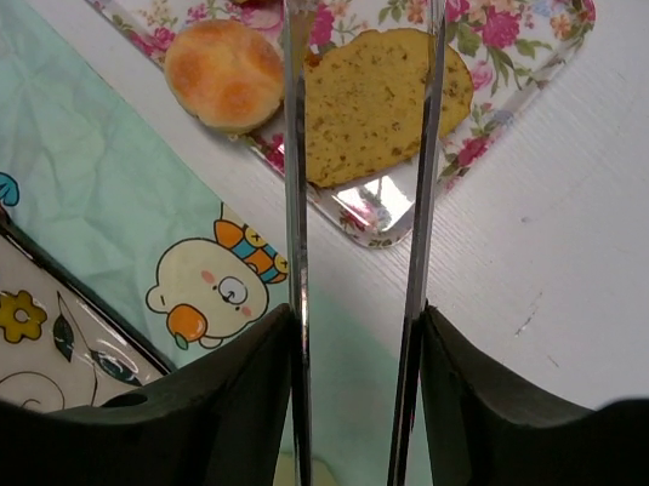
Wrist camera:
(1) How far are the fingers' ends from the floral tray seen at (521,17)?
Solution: The fingertips are 25.2 cm from the floral tray seen at (521,17).
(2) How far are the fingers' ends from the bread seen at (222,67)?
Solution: The fingertips are 17.5 cm from the bread seen at (222,67).
